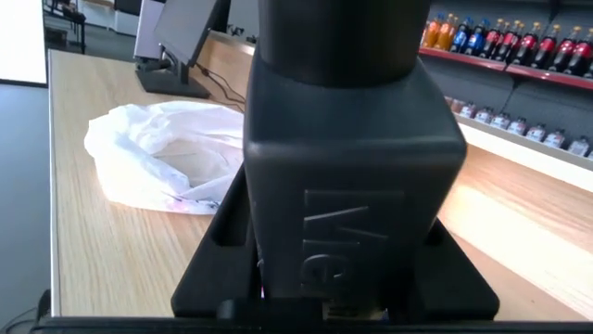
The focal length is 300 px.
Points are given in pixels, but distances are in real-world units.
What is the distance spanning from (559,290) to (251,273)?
18.77 inches

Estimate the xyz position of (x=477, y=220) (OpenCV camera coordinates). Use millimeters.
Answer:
(272, 78, 448)

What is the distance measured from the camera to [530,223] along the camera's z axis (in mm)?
397

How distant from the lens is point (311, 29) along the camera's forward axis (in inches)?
1.99

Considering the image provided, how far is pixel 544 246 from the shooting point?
387mm

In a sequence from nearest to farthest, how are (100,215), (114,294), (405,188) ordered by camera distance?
(405,188) < (114,294) < (100,215)

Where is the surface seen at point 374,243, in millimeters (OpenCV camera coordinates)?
(17, 16, 64)

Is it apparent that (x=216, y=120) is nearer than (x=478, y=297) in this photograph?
No

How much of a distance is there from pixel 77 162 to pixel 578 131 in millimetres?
2056

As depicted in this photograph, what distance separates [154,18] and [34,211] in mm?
1175

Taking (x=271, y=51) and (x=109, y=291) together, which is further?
(x=109, y=291)

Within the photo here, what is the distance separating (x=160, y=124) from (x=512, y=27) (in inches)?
82.37

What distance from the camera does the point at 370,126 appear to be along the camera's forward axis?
0.051 meters

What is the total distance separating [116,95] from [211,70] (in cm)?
39.3

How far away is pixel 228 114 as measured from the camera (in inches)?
21.81

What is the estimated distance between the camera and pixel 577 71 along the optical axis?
1537 mm

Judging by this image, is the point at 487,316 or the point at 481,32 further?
the point at 481,32

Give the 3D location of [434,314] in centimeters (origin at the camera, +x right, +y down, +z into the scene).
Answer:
(3.0, 3.1, 6.5)

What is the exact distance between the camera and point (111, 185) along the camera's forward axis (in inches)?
13.39

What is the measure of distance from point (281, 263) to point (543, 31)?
2.245 meters

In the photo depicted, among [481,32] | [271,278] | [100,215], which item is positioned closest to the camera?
[271,278]

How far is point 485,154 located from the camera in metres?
0.434

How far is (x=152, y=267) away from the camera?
0.282m
